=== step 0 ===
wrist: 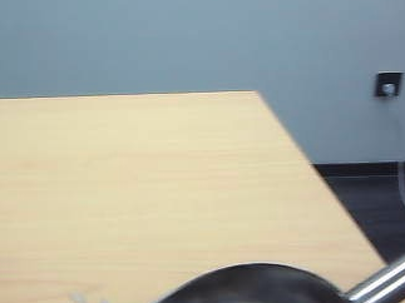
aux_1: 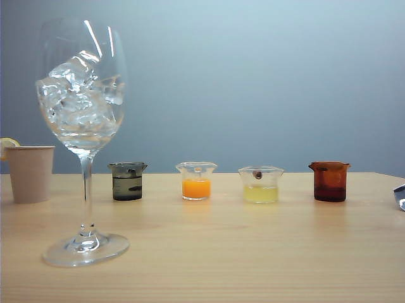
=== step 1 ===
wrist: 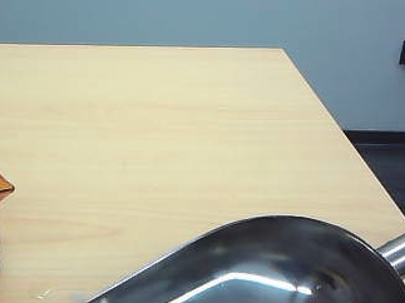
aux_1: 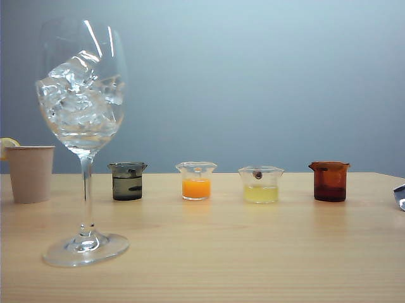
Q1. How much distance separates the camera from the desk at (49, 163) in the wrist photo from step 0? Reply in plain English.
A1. Maybe 0.56 m.

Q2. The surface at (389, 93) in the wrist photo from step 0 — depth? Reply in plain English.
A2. It's roughly 2.15 m from the lens.

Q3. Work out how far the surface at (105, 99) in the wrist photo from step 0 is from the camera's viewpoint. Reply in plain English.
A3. It's roughly 0.73 m from the lens.

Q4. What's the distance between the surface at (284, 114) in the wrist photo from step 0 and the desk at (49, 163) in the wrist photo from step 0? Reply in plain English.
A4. The distance is about 1.60 m.

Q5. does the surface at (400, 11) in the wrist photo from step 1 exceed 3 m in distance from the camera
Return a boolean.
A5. false

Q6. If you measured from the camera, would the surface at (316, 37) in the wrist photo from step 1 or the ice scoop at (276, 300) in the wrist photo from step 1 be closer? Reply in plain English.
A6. The ice scoop at (276, 300) in the wrist photo from step 1 is closest.

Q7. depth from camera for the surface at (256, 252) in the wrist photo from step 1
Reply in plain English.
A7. Around 0.33 m.

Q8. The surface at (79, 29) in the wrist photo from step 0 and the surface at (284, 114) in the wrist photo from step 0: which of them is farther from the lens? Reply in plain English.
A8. The surface at (284, 114) in the wrist photo from step 0 is further away.

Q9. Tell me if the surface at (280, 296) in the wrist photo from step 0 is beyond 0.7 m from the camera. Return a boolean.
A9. false

